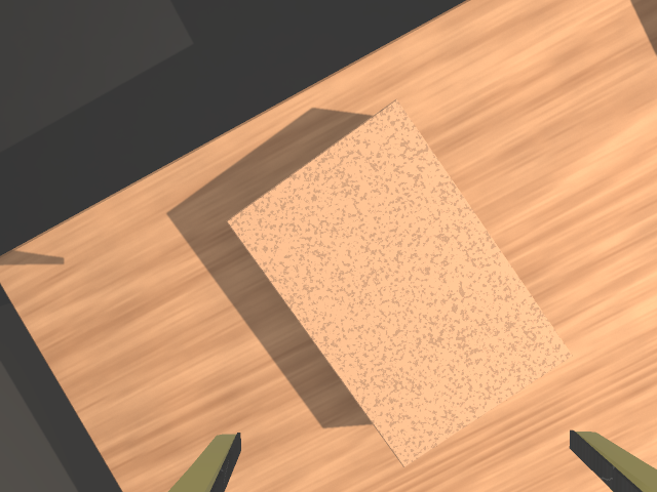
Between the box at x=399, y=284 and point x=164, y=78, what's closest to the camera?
the box at x=399, y=284

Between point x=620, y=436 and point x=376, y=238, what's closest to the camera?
point x=376, y=238

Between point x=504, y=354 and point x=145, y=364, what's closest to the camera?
point x=504, y=354

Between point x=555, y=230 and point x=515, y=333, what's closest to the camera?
point x=515, y=333

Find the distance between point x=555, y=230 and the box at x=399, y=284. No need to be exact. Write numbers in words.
fifteen centimetres

